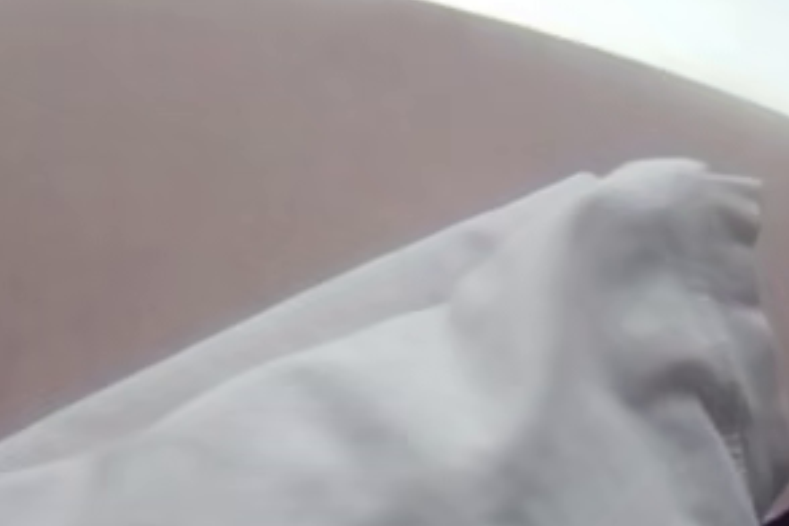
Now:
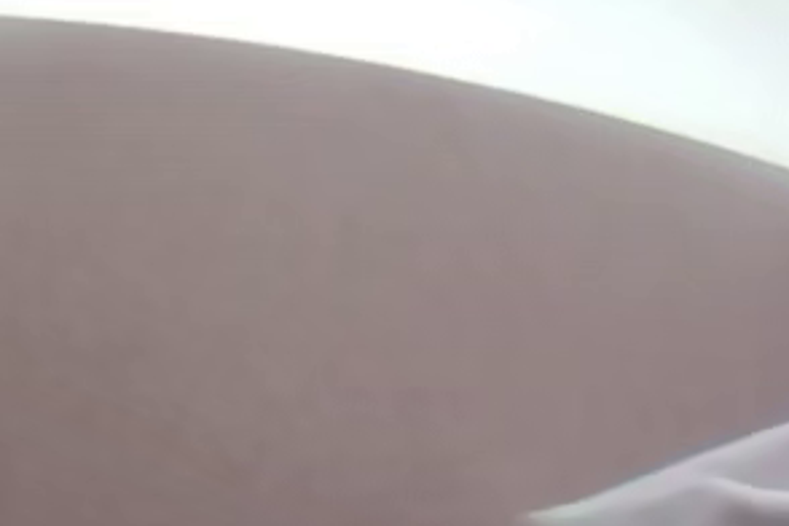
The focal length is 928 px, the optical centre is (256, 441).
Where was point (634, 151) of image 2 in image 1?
[648, 92]
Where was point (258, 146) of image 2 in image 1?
[271, 68]
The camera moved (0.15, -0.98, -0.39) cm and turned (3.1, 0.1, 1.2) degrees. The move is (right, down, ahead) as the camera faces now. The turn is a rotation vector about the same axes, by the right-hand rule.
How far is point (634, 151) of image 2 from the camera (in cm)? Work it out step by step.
Same point in image 1: (648, 92)
Lens distortion: too large to triangulate
Depth ~ 42.7 cm
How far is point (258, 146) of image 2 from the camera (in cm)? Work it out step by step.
Same point in image 1: (271, 68)
Lens distortion: too large to triangulate
Depth ~ 33.6 cm
